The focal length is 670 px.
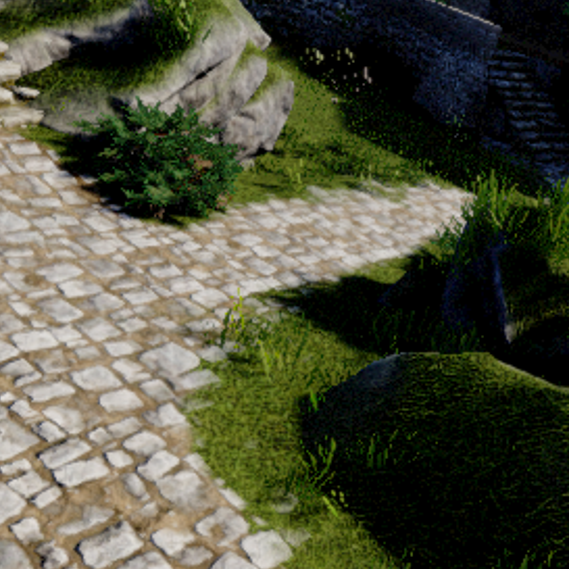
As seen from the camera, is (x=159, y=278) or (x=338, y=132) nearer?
(x=159, y=278)

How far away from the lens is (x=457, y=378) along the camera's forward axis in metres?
5.43

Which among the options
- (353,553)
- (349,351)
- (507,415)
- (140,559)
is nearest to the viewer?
(140,559)

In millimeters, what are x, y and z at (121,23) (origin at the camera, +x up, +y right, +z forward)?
(3655, -2334, 10344)

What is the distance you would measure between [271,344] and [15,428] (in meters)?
2.35

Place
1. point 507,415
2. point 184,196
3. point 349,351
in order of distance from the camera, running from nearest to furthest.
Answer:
point 507,415 < point 349,351 < point 184,196

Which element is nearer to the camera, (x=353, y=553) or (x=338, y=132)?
(x=353, y=553)

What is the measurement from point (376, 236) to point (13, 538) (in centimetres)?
762

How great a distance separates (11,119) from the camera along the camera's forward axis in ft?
29.8

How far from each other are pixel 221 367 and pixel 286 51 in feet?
53.9

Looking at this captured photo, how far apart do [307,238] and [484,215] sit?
8.89 ft

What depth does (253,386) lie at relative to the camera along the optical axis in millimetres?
5962

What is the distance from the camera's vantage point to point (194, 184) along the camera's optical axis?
9.17 m

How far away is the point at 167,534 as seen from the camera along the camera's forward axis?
4180mm

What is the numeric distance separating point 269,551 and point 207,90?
26.5ft

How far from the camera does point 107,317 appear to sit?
250 inches

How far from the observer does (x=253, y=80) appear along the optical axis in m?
11.5

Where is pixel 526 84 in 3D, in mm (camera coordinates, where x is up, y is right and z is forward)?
(5491, 6872, 19712)

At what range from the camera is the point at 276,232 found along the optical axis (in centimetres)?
946

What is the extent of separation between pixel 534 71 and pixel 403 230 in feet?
40.1

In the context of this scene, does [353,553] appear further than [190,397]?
No

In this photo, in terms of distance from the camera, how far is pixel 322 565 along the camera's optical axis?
4.33 metres

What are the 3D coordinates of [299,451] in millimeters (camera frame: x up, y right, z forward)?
(-1401, 122, 5364)
